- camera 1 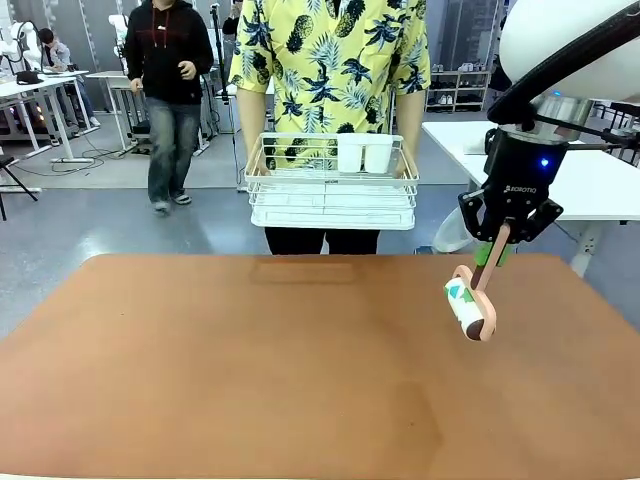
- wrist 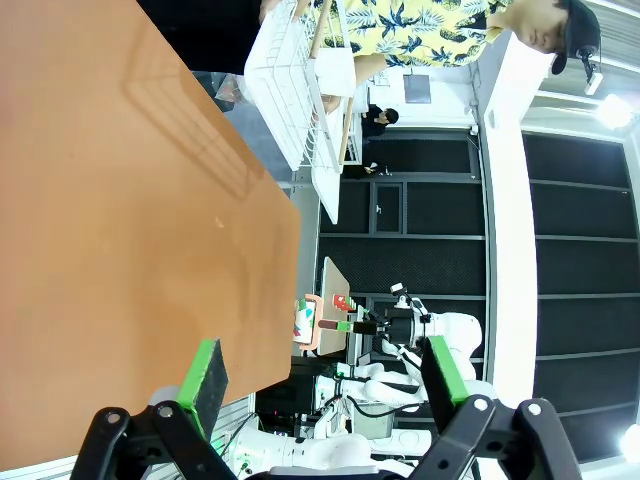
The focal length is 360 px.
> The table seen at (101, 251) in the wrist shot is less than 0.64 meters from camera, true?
yes
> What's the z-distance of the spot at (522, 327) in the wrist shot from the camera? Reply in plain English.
The depth of the spot at (522, 327) in the wrist shot is 2.75 meters.
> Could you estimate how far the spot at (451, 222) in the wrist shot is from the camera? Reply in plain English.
The spot at (451, 222) in the wrist shot sits 3.29 meters from the camera.
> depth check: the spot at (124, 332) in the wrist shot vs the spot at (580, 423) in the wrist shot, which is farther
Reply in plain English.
Ranking the spot at (124, 332) in the wrist shot and the spot at (580, 423) in the wrist shot by depth, the farther comes out as the spot at (580, 423) in the wrist shot.
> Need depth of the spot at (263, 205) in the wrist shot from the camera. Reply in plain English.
Looking through the camera, the spot at (263, 205) in the wrist shot is about 0.96 meters away.
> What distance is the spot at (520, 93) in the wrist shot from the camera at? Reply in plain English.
The camera is separated from the spot at (520, 93) in the wrist shot by 2.71 meters.
